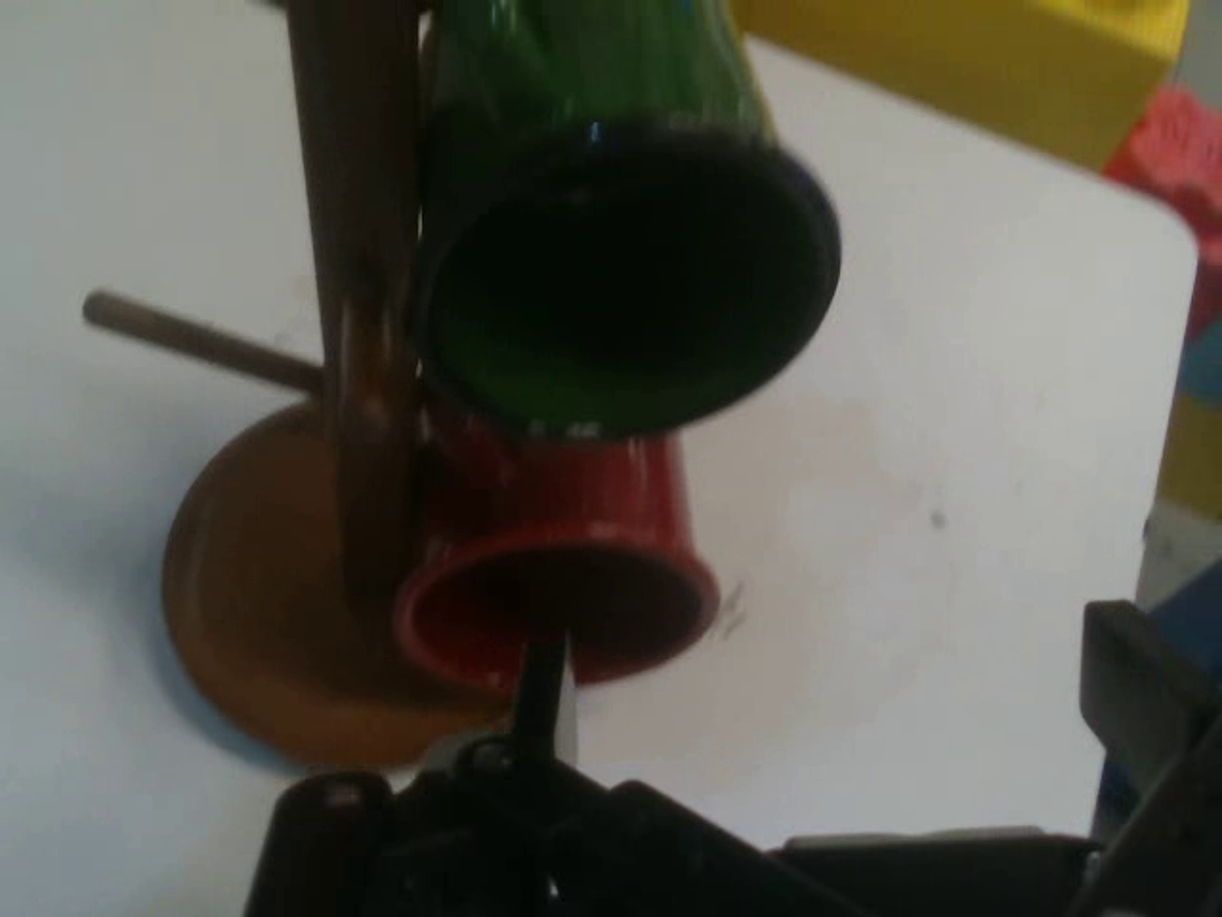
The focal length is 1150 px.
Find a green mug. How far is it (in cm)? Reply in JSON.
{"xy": [631, 262], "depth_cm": 30.4}
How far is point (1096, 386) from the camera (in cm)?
54.4
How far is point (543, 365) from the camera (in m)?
0.28
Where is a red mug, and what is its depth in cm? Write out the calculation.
Position in the image: (545, 539)
Edge pixels: (415, 542), (714, 581)
Size in the image = sqrt((714 - 415)^2 + (581 - 542)^2) = 302 px
Actual size ≈ 9.0 cm
Depth = focal length * actual size / size in the image = 1150 * 9.0 / 302 = 34.3 cm
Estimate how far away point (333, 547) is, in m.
0.43
